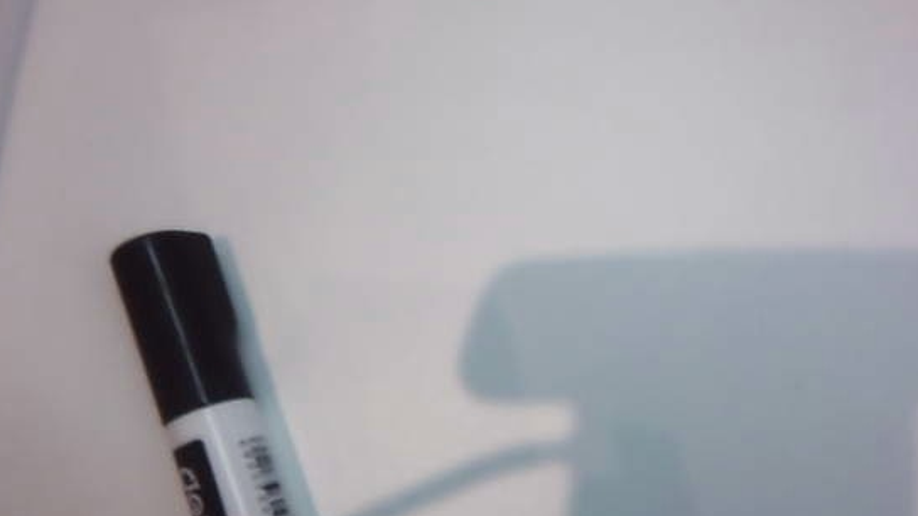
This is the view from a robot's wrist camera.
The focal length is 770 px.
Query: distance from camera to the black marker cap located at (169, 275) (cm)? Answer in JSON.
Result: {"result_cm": 12.6}
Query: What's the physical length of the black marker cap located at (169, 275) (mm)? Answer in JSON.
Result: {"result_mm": 30}
